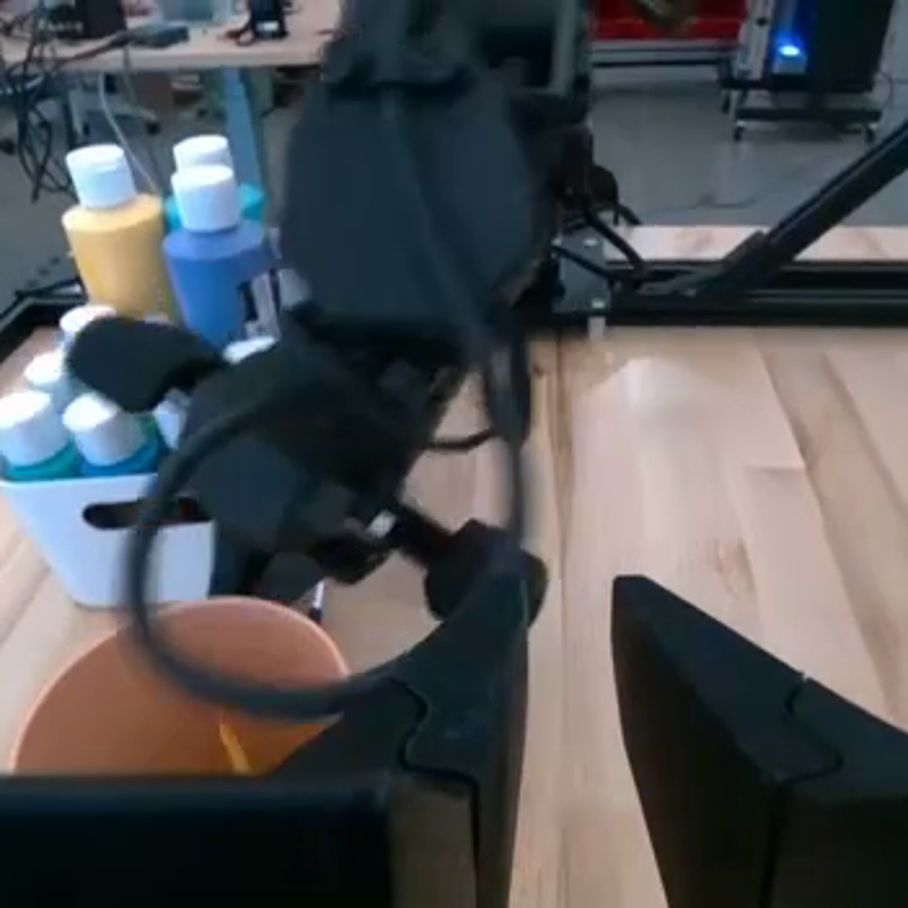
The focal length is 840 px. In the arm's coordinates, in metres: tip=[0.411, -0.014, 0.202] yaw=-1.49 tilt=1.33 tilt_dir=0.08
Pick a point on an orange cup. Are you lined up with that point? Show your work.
Orange cup: pixel (112, 725)
Spot straight below the gripper: below the image
Offset right in the image ≈ -0.107 m
Offset up in the image ≈ 0.057 m
Image right, in the arm's axes = (cos(yaw), sin(yaw)) = (cos(-1.49), sin(-1.49)) = (0.081, -0.997)
Image up, in the arm's axes = (-sin(yaw), cos(yaw)) = (0.997, 0.081)
Move = offset right · image right + offset up · image up = -0.107 · (0.081, -0.997) + 0.057 · (0.997, 0.081) = (0.048, 0.111) m
New position = tip + move = (0.411, -0.014) + (0.048, 0.111) = (0.459, 0.097) m
Distance to move = √(0.048² + 0.111²) = 0.121 m
Lined up (within 0.02 m)? 0.121 ≥ 0.02, so no
